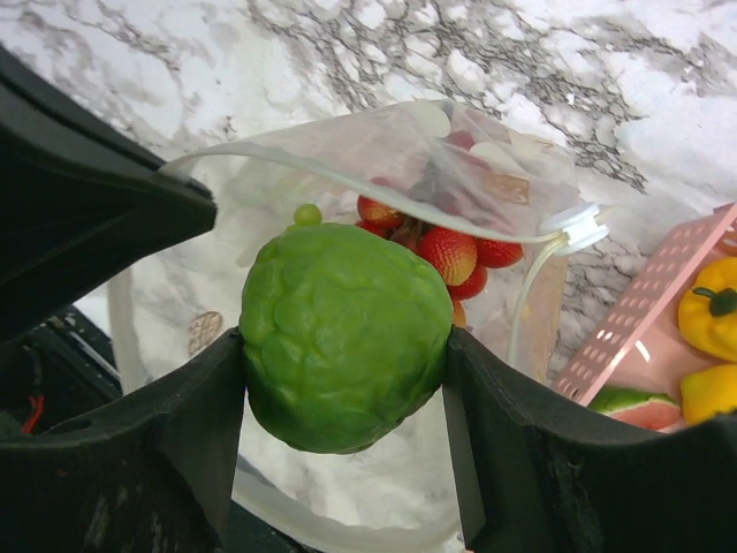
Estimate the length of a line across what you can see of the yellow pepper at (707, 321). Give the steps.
True size ≈ 6.1 cm
Endpoints: (707, 266), (707, 353)
Size in pixels = 353 - 266 = 87 px
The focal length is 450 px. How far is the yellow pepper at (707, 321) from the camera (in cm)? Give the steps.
Distance = focal length * true size / size in pixels = 450 * 6.1 / 87 = 31.6 cm
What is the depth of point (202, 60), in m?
0.385
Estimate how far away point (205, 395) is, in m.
0.098
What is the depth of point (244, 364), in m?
0.129
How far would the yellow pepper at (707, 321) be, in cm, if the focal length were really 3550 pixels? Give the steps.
Distance = focal length * true size / size in pixels = 3550 * 6.1 / 87 = 248.9 cm
